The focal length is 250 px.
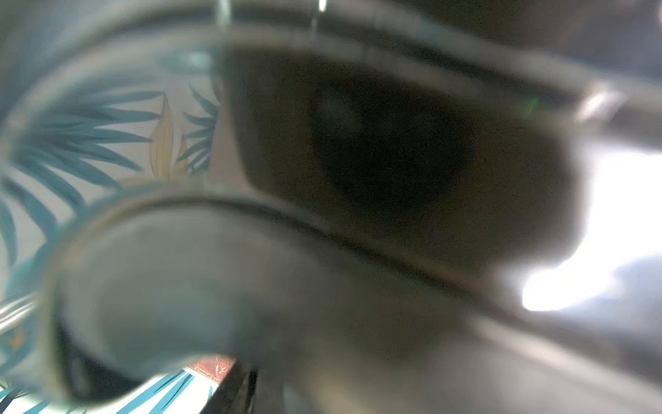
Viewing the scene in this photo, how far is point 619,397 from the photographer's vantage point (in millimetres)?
124

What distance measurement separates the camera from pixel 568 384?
117 mm

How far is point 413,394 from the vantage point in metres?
0.067

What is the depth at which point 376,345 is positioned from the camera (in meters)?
0.083

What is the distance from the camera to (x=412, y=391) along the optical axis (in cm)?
6.8

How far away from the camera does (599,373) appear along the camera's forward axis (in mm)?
134

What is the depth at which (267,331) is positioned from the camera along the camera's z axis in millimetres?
85

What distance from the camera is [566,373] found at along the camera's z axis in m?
0.121

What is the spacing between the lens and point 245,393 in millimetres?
68
